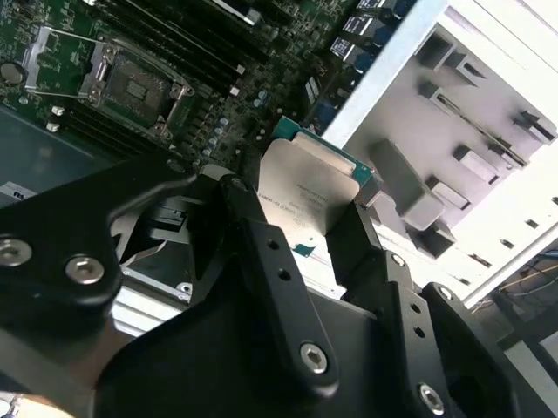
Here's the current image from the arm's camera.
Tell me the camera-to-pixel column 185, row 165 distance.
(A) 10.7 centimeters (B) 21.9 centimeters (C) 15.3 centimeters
A
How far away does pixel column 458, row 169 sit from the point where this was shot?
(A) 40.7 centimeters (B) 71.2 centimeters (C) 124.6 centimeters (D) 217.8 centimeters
A
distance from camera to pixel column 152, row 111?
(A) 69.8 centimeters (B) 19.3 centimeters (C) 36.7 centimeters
C
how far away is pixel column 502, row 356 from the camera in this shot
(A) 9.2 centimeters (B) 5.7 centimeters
A
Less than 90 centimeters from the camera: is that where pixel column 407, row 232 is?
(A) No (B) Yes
B
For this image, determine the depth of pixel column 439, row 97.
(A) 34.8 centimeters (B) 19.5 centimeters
A
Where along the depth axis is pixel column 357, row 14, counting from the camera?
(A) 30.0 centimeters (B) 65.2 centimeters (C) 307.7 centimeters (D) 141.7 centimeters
A
